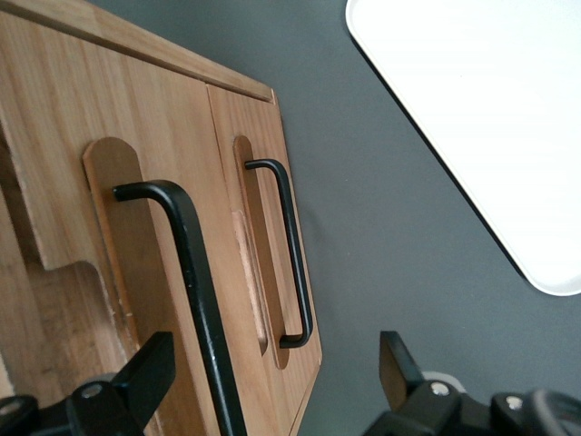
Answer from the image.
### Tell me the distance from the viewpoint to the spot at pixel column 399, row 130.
14.8 in

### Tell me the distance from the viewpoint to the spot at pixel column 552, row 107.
13.0 in

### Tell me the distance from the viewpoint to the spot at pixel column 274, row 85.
15.9 in

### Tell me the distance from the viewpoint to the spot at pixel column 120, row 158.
6.2 in

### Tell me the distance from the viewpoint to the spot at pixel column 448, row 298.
15.7 in

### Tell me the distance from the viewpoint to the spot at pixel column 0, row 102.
4.5 in

